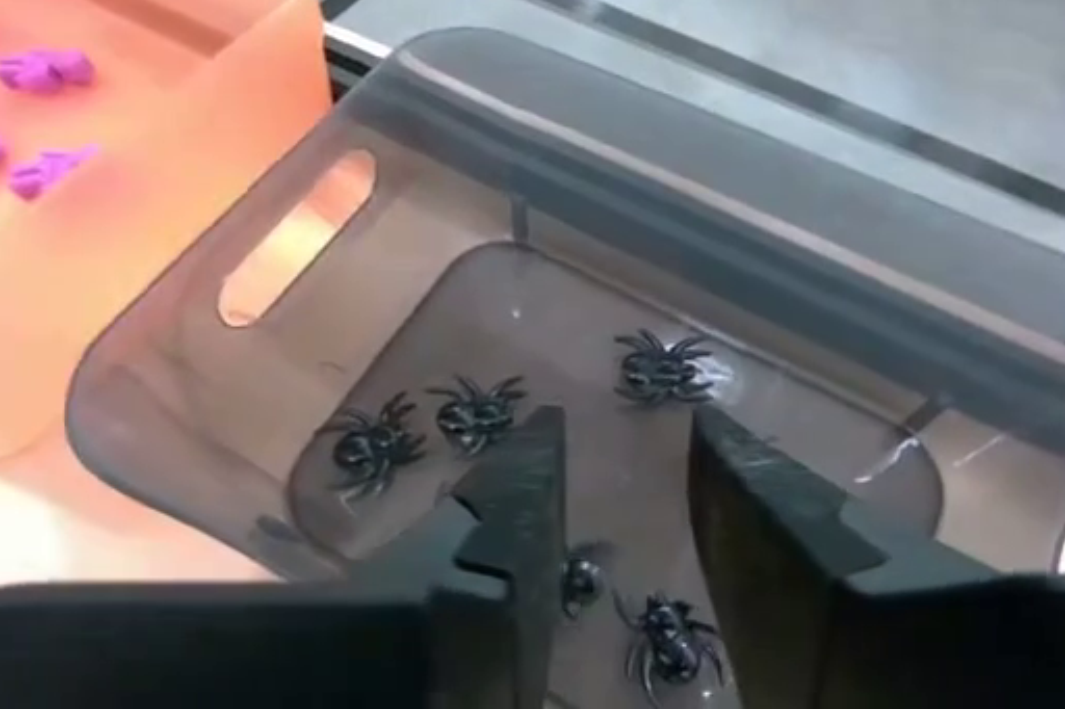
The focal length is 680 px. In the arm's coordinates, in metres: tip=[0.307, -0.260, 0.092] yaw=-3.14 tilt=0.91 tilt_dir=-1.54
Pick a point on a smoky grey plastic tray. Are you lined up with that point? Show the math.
Smoky grey plastic tray: pixel (997, 356)
Spot straight below the gripper: (625, 572)
Error right in the picture ≈ 0.111 m
Error up in the picture ≈ 0.056 m
Picture right, in the arm's axes = (cos(yaw), sin(yaw)) = (cos(-3.14), sin(-3.14)) = (-1.000, -0.002)
Picture up, in the arm's axes = (-sin(yaw), cos(yaw)) = (0.002, -1.000)
Move = error right * picture right + error up * picture up = 0.111 * (-1.000, -0.002) + 0.056 * (0.002, -1.000) = (-0.111, -0.056) m
Target = tip + move = (0.307, -0.260) + (-0.111, -0.056) = (0.196, -0.316) m
Length of the move = sqrt((-0.111)^2 + (-0.056)^2) = 0.124 m
Lined up (within 0.02 m)? 0.124 >= 0.02, so no
